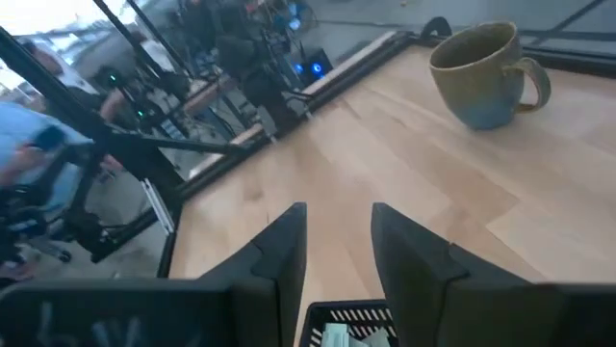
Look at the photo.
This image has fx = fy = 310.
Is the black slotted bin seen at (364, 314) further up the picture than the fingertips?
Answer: No
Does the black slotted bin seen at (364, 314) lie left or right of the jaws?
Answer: Right
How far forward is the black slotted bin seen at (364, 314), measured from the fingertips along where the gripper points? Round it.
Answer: 5 in
